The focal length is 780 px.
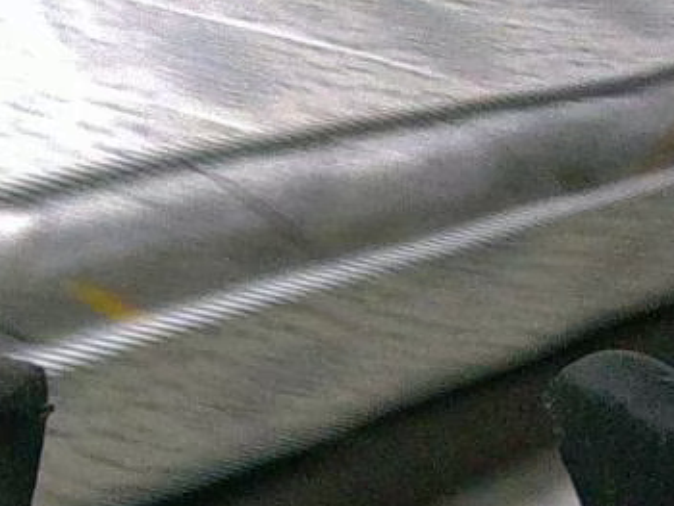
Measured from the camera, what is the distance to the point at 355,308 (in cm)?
41.6

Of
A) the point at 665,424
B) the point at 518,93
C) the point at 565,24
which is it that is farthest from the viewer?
the point at 565,24

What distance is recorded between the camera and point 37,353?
1.012ft

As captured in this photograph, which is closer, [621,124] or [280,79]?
[280,79]

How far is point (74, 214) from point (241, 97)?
0.375ft

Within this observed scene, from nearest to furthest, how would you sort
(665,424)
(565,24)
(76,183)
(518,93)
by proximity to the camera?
(665,424) < (76,183) < (518,93) < (565,24)

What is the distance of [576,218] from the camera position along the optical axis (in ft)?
1.62

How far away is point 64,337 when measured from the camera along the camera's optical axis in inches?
12.37

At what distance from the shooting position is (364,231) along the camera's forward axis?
0.39 metres

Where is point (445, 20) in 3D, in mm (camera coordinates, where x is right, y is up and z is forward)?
(64, 139, 497)

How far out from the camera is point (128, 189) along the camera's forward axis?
32.0 cm

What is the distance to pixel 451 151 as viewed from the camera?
0.41m

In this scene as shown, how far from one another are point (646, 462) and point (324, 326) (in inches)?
13.04

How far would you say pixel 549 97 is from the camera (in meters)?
0.45

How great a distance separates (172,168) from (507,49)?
0.24 m

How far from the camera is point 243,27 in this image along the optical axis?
1.445 ft

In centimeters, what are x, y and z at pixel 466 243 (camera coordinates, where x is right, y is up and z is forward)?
(6.9, 0.4, 43.9)

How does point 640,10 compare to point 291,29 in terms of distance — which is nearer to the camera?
point 291,29

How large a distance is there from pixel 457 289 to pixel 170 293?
0.19 metres

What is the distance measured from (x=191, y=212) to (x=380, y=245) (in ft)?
0.35

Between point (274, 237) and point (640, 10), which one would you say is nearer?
point (274, 237)

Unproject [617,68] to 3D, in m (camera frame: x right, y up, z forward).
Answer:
(0.161, 0.106, 0.489)

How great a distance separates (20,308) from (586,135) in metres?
0.33
